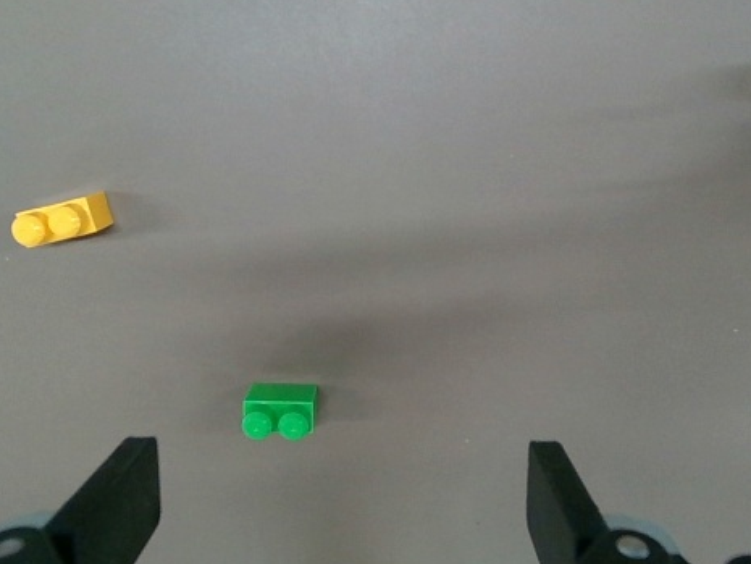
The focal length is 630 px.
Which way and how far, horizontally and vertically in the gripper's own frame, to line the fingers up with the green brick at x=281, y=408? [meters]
The alignment correction needed for the green brick at x=281, y=408 in the end effector's frame is 0.08 m left and 0.14 m down.

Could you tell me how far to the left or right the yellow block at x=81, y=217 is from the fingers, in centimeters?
Just about 25 cm left.

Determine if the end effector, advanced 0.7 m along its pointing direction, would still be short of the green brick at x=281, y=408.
no

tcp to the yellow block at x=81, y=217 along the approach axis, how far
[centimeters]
It's 36 cm.

